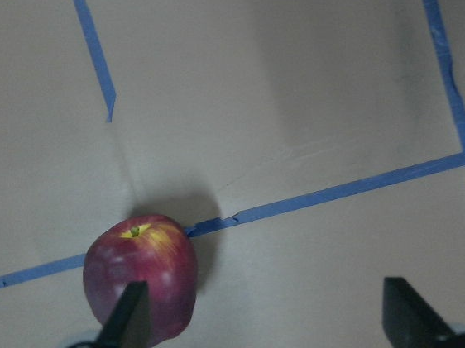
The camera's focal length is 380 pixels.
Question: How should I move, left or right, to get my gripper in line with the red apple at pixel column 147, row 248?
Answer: left

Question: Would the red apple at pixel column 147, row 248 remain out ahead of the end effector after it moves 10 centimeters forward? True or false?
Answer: false

